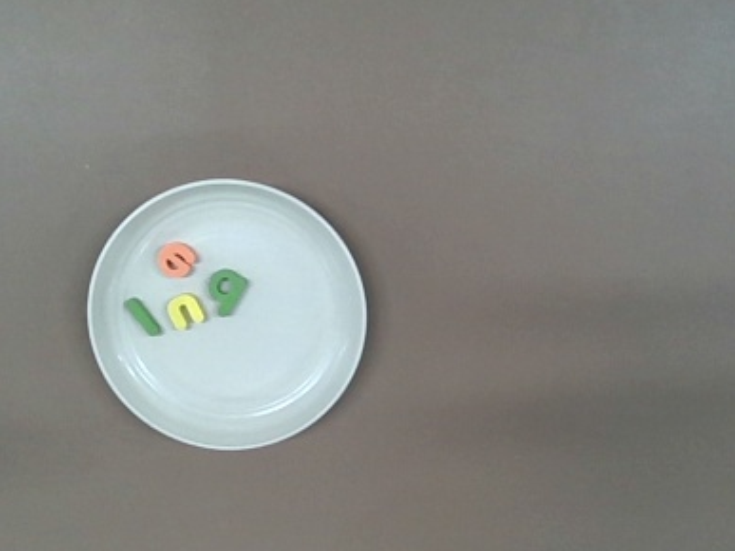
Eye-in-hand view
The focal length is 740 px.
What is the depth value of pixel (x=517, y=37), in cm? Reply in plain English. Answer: Pixel (x=517, y=37) sits 52.6 cm from the camera.
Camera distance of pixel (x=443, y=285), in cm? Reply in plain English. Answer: The scene depth at pixel (x=443, y=285) is 55.1 cm.
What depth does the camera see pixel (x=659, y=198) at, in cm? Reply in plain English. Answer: The scene depth at pixel (x=659, y=198) is 55.0 cm.
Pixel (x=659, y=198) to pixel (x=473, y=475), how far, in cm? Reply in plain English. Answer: From pixel (x=659, y=198) to pixel (x=473, y=475) it is 25.2 cm.
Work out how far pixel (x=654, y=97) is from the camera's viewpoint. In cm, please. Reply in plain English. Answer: From where the picture was taken, pixel (x=654, y=97) is about 53.8 cm away.
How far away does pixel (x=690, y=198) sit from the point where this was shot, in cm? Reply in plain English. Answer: The z-distance from the camera to pixel (x=690, y=198) is 55.2 cm.
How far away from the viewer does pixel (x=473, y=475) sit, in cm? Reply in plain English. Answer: The depth of pixel (x=473, y=475) is 57.8 cm.
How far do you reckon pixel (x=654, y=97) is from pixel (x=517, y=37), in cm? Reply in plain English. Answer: distance from pixel (x=654, y=97) to pixel (x=517, y=37) is roughly 10.8 cm
